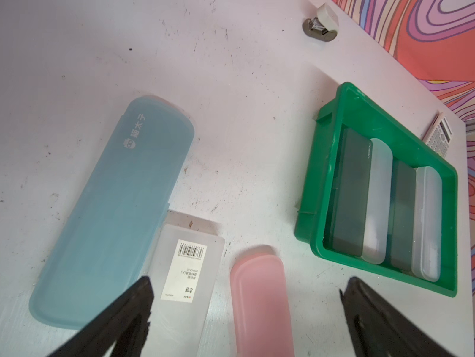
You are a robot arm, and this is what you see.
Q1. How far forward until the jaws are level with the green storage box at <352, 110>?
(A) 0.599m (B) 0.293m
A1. (B) 0.293m

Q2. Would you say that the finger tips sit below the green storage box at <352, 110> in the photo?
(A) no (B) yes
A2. (B) yes

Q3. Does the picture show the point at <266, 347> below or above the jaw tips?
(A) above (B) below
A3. (B) below

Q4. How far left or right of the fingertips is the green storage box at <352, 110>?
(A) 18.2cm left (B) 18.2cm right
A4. (B) 18.2cm right

